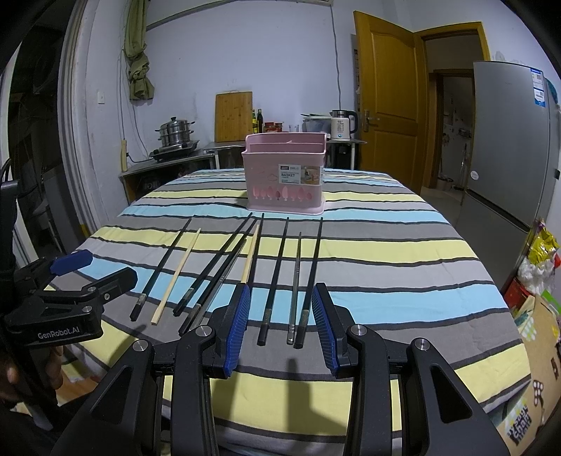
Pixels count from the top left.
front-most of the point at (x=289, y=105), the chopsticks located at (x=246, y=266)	chopsticks located at (x=246, y=266)
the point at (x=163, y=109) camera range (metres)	1.43
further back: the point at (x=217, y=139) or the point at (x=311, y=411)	point at (x=217, y=139)
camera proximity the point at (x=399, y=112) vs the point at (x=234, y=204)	point at (x=234, y=204)
